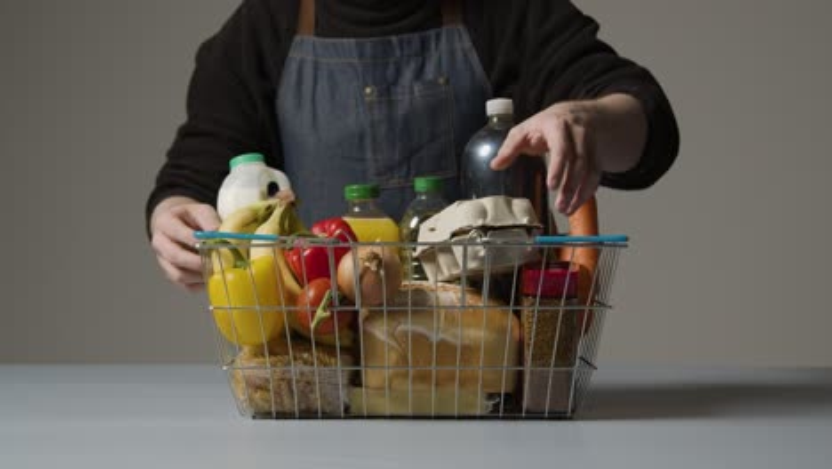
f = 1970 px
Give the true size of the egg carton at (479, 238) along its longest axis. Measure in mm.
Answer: 132 mm, roughly.
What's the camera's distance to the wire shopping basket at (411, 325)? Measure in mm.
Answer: Approximately 2051 mm.
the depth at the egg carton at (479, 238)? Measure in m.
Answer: The camera is 2.037 m from the egg carton at (479, 238).
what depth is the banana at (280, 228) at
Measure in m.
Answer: 2.132 m.
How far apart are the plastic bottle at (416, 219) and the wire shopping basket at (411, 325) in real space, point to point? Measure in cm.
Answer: Just about 19.0 cm.
